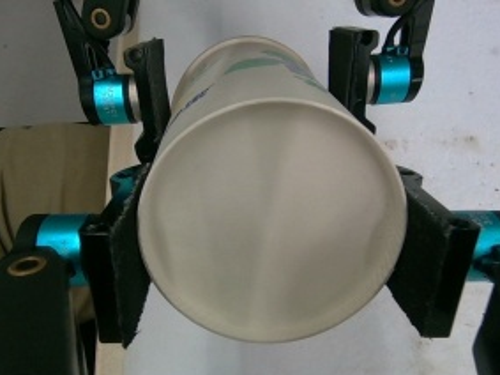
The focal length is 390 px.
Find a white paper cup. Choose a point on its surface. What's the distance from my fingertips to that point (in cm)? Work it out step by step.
Where the fingertips would meet: at (261, 234), depth ≈ 11.2 cm
White paper cup: at (271, 209), depth ≈ 7.8 cm
Forward = object depth − fingertip depth = 7.8 − 11.2 = -3.4 cm
Right of the fingertips ≈ -0.1 cm
Down from the fingertips ≈ -0.7 cm
Straight-line distance = √(forward² + right² + down²) = √((-3.4)² + (-0.1)² + (-0.7)²) = 3.5 cm
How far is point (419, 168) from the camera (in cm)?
22.9
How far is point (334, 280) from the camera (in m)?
0.085
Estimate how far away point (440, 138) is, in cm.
23.9
